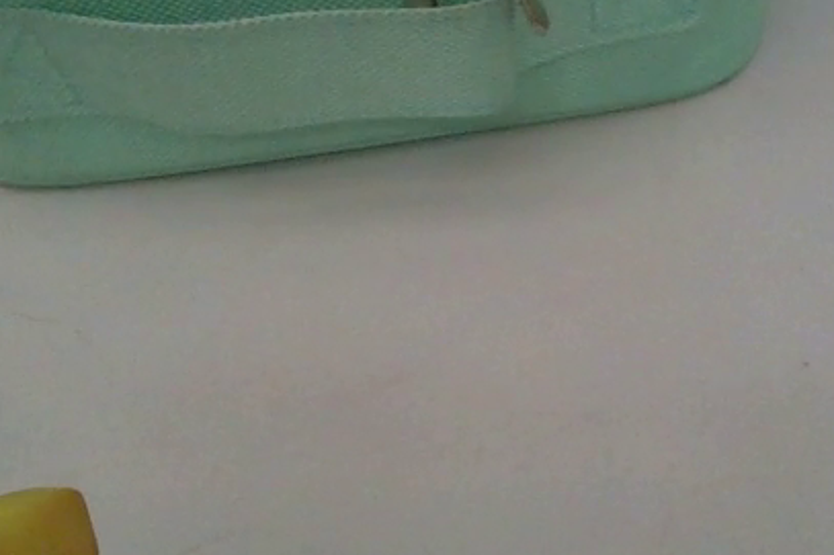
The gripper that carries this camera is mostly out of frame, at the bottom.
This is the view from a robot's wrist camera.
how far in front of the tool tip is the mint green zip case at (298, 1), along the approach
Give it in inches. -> 5 inches or so.
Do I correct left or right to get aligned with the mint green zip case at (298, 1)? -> Hmm, left.
